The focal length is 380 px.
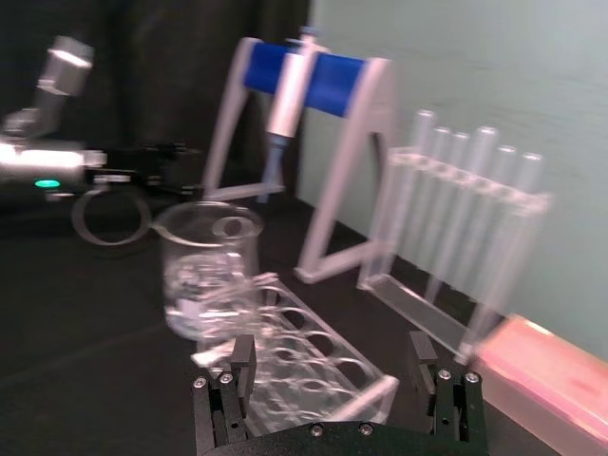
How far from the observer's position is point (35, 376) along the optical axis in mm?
326

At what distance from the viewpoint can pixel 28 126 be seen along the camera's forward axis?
396 millimetres

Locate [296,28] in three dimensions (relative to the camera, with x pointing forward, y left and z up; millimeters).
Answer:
(959, 17, 518)

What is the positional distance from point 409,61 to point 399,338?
63.1cm

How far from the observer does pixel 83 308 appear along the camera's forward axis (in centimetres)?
40.5

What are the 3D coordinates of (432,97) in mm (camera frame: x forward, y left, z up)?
(785, -273, 277)

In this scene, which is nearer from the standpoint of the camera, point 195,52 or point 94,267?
point 94,267

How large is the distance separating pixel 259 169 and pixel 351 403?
91.3 cm

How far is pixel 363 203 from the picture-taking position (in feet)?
3.31

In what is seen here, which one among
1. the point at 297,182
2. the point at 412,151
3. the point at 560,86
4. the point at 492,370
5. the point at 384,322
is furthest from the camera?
the point at 297,182

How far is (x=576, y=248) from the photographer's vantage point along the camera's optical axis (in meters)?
0.65

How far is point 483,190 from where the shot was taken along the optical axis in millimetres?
350

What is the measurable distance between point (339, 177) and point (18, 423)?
0.38 metres

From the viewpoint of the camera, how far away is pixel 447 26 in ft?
2.38

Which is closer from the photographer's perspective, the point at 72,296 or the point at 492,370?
the point at 492,370

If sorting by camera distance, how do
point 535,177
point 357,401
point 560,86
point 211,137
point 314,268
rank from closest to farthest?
point 357,401, point 314,268, point 560,86, point 535,177, point 211,137

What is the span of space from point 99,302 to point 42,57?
1.923ft

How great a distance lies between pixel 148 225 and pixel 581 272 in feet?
2.40

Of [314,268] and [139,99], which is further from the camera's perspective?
[139,99]

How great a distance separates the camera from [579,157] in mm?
610

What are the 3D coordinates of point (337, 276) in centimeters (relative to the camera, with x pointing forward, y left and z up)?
(52.2, -4.8, -6.7)

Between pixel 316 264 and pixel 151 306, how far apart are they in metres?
0.21

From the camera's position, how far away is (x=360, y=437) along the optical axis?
0.353ft
